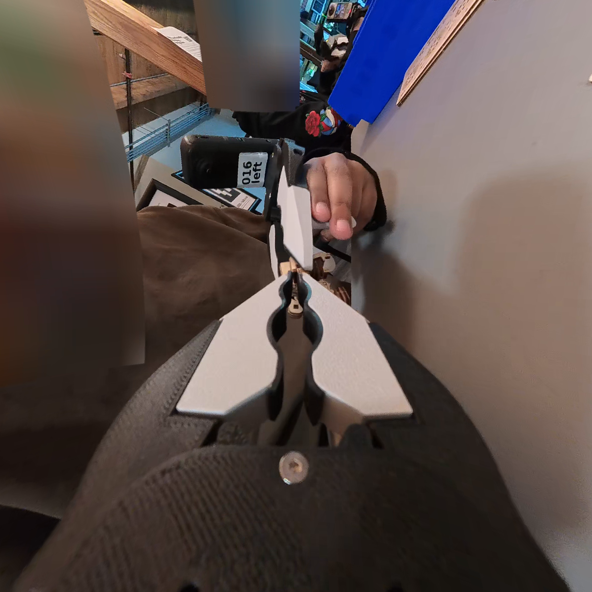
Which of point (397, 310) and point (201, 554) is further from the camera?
point (397, 310)

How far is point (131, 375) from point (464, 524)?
0.26 meters

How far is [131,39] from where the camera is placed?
1.56m

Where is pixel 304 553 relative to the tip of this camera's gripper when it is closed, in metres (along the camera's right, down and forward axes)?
(0.001, 0.056, -0.113)

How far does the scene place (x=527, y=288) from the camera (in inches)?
4.43

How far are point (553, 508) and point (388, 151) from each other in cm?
39.8

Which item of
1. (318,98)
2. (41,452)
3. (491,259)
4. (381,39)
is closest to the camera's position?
(491,259)

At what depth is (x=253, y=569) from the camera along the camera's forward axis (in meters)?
0.04

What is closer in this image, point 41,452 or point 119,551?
point 119,551

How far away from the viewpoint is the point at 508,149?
0.15 m

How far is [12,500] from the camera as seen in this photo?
6.24 inches

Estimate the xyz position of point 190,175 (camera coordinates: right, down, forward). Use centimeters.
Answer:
(-9.7, -11.0, 22.8)

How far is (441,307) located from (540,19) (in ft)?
0.72

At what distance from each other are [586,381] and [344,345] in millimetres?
82

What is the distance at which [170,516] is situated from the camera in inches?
1.71

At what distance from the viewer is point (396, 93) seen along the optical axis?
0.45 m

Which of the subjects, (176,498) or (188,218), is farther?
(188,218)

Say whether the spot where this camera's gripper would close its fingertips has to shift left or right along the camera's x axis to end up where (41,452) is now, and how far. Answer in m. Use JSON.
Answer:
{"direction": "left", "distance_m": 0.186}

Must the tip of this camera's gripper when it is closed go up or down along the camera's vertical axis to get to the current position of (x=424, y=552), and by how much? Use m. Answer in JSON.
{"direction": "down", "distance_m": 0.056}

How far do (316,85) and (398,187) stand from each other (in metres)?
1.25

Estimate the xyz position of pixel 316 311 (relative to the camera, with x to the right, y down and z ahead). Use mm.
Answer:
(8, 6, 100)

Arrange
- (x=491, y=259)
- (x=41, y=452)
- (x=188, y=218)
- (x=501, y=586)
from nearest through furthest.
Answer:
(x=501, y=586) < (x=491, y=259) < (x=41, y=452) < (x=188, y=218)

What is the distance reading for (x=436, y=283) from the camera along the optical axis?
16.5cm

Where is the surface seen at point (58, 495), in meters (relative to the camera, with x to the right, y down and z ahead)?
(-0.160, 0.135, 0.168)

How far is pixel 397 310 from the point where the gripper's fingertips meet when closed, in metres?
0.09

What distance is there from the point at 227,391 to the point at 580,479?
0.363ft

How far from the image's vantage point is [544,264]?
110 millimetres
